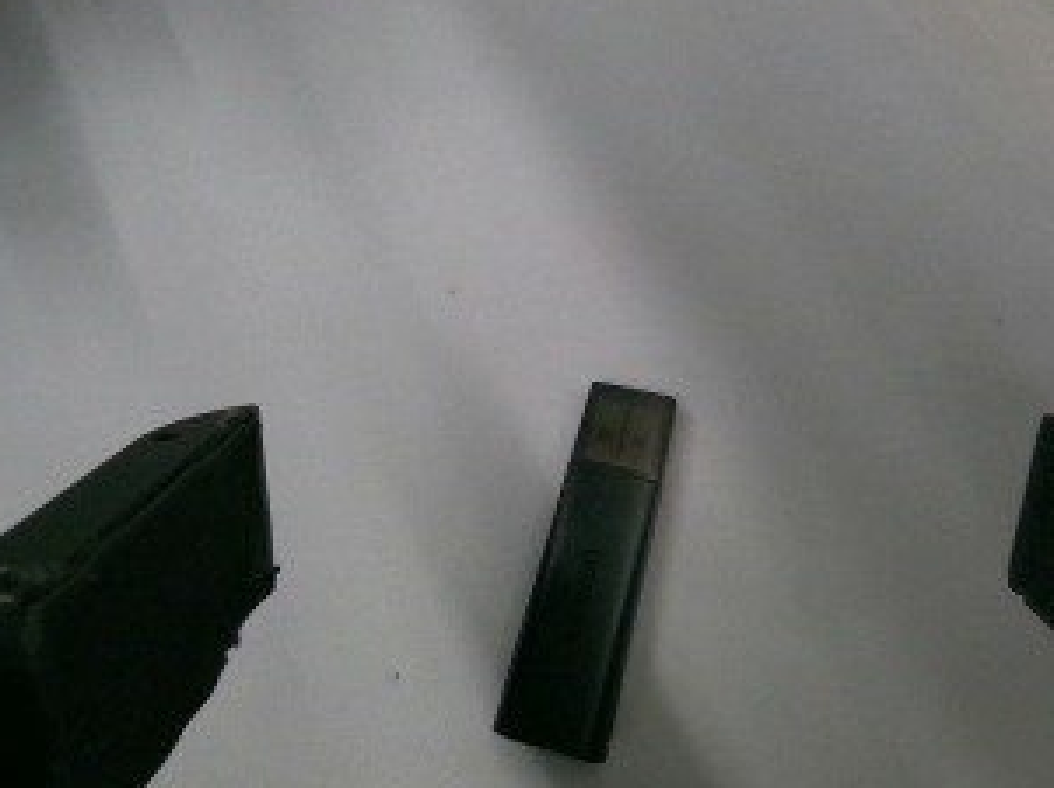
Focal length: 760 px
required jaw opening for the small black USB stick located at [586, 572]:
1.6 centimeters
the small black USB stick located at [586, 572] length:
6.0 centimeters
